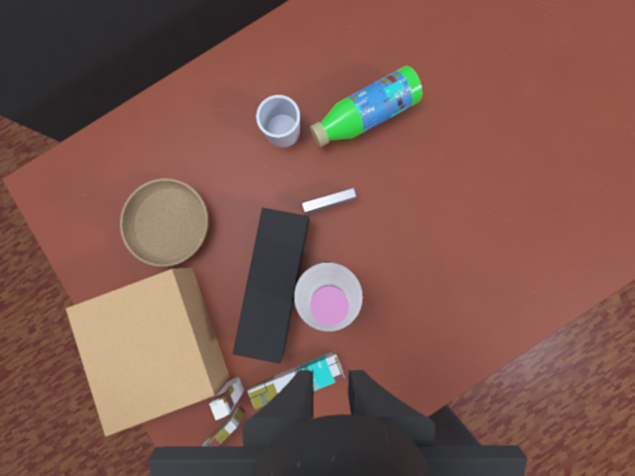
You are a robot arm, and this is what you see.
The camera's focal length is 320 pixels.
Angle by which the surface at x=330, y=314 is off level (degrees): 0
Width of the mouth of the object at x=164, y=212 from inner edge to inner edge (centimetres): 11
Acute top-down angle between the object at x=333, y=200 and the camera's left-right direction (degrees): 17
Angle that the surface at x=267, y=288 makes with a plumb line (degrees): 90
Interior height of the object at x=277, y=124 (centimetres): 4
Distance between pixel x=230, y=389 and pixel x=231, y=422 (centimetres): 4
